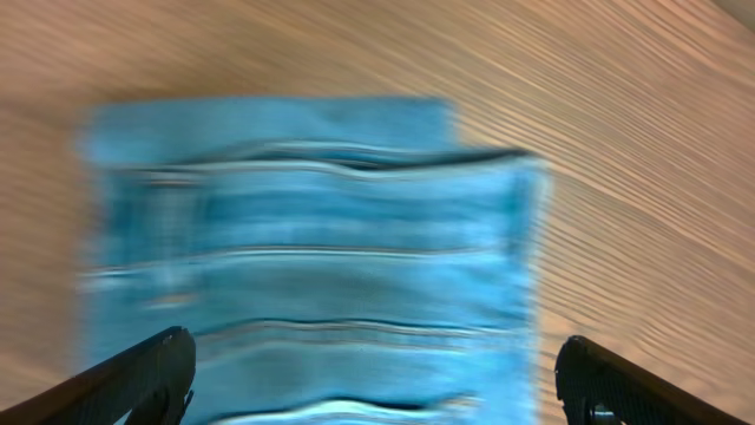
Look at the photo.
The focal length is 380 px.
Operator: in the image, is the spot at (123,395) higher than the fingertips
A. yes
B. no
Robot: B
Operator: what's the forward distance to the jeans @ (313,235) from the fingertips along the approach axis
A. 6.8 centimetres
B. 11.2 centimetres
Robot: B
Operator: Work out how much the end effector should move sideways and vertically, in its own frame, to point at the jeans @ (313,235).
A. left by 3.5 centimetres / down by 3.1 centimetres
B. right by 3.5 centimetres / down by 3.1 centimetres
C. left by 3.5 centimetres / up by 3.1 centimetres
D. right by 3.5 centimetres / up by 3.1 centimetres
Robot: A
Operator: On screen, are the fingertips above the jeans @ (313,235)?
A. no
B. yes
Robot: A
